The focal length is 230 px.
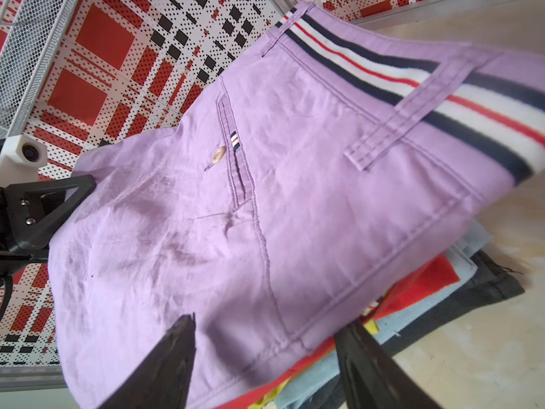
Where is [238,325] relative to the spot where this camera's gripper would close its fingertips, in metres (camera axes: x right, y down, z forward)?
(-0.010, -0.002, 0.001)

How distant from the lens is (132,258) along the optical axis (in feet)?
0.53

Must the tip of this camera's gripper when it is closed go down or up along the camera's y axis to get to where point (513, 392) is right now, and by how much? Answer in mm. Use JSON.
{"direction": "down", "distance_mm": 73}

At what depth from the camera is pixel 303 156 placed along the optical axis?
0.395ft

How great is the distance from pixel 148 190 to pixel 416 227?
0.22 meters

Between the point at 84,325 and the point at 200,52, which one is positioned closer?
the point at 84,325

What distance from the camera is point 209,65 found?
50.8 centimetres

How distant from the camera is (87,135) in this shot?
0.44 metres

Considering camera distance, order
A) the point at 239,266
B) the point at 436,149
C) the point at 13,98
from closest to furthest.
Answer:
1. the point at 436,149
2. the point at 239,266
3. the point at 13,98

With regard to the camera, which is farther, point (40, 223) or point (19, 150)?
point (19, 150)

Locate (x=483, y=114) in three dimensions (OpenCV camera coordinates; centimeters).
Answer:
(6.8, -2.7, 7.7)

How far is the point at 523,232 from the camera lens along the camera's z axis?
197 millimetres

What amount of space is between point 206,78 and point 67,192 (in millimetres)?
383

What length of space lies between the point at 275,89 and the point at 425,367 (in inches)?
9.84

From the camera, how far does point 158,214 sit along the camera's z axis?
0.19m

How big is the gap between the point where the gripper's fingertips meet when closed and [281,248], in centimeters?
3.3

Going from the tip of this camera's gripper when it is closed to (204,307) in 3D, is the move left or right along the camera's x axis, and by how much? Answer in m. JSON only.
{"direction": "left", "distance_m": 0.028}

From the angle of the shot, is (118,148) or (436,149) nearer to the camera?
(436,149)

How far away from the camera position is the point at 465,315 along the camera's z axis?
20.1cm

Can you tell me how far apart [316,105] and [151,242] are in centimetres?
14.4

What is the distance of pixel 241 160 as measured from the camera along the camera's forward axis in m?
0.16

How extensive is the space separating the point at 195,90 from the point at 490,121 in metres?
0.55

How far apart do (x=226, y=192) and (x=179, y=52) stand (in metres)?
0.46

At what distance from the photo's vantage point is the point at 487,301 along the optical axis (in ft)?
0.59

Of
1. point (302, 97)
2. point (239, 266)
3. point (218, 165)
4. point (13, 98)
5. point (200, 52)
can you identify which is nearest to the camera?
point (239, 266)

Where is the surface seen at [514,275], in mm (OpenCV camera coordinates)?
(190, 52, 191)

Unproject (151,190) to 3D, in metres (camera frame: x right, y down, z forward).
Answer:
(-0.117, -0.012, 0.214)
